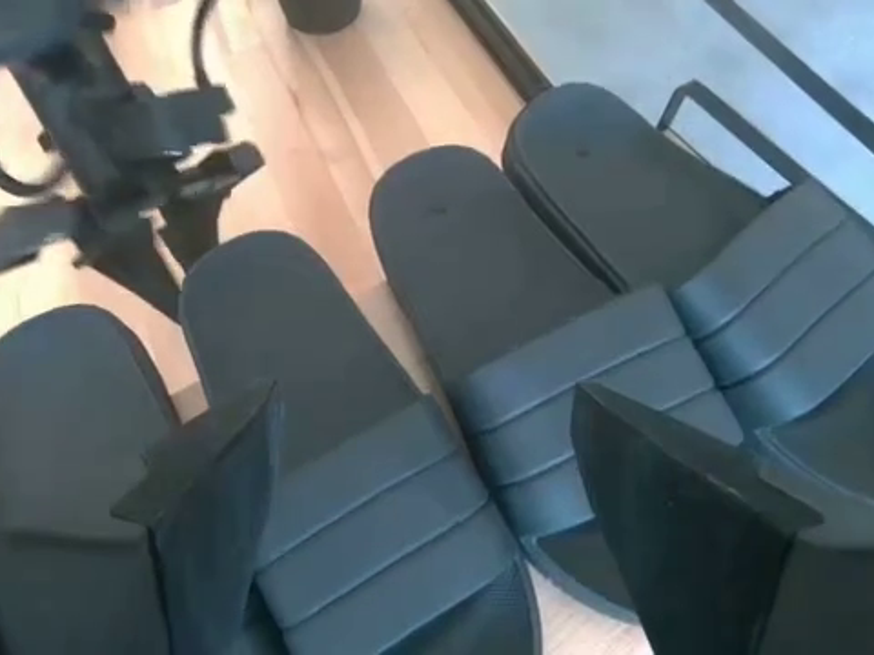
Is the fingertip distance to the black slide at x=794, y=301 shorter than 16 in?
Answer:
Yes
